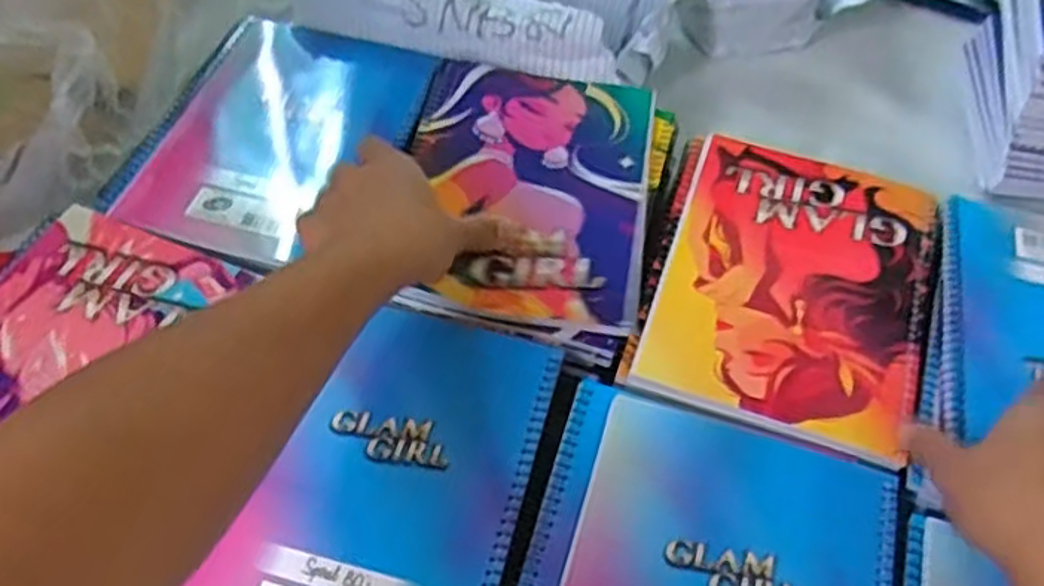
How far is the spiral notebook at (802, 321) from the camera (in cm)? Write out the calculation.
Opposite edges: (652, 266), (924, 342)
Physical size ≈ 16.6 cm
Size in pixels = √((924 - 652)² + (342 - 266)²) = 282 px
Focal length ≈ 850 px
Distance = focal length · physical size / size in pixels = 850 · 16.6 / 282 = 50.0 cm
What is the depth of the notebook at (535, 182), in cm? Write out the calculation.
Opposite edges: (531, 74), (531, 322)
Physical size ≈ 15.3 cm
Size in pixels = 322 - 74 = 248 px
Distance = focal length · physical size / size in pixels = 850 · 15.3 / 248 = 52.4 cm
